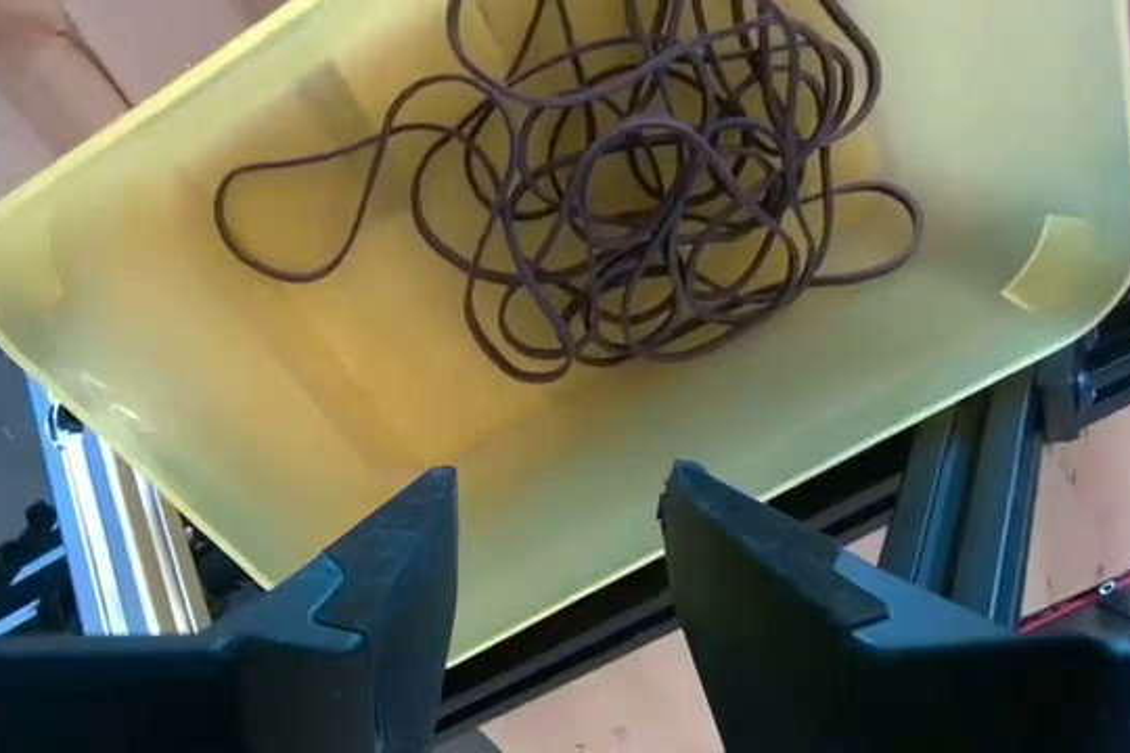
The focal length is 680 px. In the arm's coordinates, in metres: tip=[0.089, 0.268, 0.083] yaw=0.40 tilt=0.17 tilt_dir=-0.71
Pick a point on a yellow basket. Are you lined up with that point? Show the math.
Yellow basket: at (160, 314)
Spot straight below the gripper: (523, 297)
Error right in the image ≈ -0.086 m
Error up in the image ≈ 0.007 m, after correcting for the viewing angle (in raw pixels, the point is below the landing spot)
Image right, in the arm's axes = (cos(yaw), sin(yaw)) = (cos(0.40), sin(0.40)) = (0.921, 0.389)
Image up, in the arm's axes = (-sin(yaw), cos(yaw)) = (-0.389, 0.921)
Move = error right · image right + error up · image up = -0.086 · (0.921, 0.389) + 0.007 · (-0.389, 0.921) = (-0.082, -0.027) m
New position = tip + move = (0.089, 0.268) + (-0.082, -0.027) = (0.007, 0.241) m
Length of the move = √((-0.082)² + (-0.027)²) = 0.086 m
Lined up (within 0.02 m)? 0.086 ≥ 0.02, so no
